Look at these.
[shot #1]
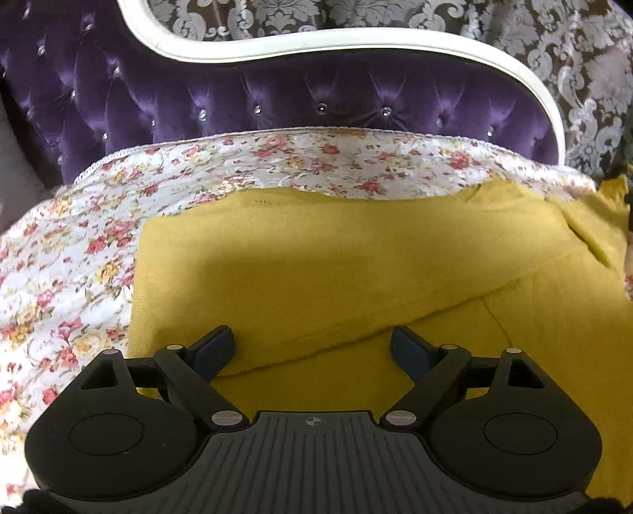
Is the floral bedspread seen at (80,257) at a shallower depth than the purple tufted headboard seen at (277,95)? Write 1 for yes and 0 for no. 1
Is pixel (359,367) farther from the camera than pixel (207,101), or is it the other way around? pixel (207,101)
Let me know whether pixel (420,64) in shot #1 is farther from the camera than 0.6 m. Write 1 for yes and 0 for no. 0
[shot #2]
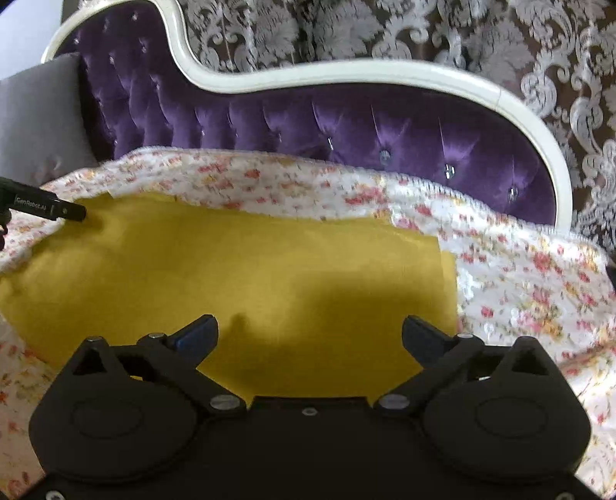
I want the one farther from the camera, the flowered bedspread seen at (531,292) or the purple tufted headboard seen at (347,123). purple tufted headboard
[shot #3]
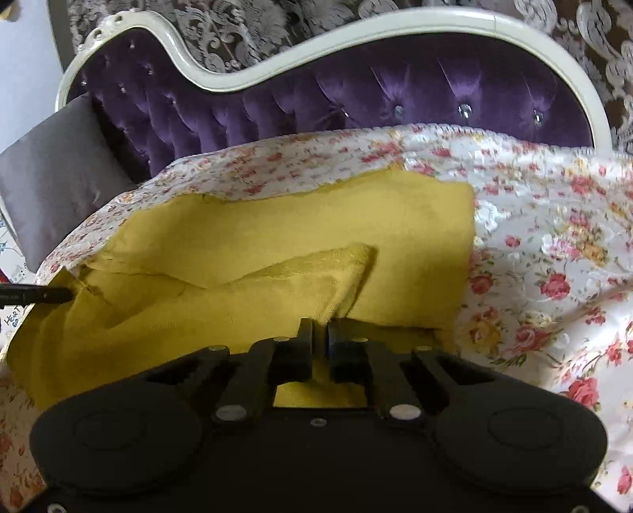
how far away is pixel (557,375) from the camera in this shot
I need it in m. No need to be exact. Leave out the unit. 0.10
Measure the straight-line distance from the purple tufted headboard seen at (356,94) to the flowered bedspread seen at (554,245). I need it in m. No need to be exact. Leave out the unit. 0.33
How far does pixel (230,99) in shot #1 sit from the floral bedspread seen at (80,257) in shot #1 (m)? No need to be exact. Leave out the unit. 0.32
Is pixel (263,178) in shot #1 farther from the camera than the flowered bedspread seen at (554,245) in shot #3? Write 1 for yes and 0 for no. 1
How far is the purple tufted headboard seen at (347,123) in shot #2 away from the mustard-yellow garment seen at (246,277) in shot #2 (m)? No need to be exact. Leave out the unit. 0.29
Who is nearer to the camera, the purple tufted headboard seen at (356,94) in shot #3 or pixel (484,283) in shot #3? pixel (484,283) in shot #3
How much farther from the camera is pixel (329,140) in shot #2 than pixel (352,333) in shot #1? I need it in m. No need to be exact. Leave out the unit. 0.27
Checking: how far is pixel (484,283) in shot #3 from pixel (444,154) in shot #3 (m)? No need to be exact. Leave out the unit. 0.19
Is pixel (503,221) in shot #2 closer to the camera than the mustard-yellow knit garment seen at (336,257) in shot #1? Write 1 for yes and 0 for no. 0
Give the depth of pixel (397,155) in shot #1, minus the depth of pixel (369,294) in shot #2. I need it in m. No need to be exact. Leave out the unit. 0.15
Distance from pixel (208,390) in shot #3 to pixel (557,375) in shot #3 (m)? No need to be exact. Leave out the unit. 0.15
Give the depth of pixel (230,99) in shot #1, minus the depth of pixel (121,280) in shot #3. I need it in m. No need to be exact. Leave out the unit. 0.15
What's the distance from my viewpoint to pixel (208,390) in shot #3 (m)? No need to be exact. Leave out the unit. 0.07
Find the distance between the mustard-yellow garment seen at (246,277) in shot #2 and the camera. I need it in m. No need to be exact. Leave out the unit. 0.22
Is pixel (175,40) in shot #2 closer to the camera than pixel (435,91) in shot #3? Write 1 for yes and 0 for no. 0
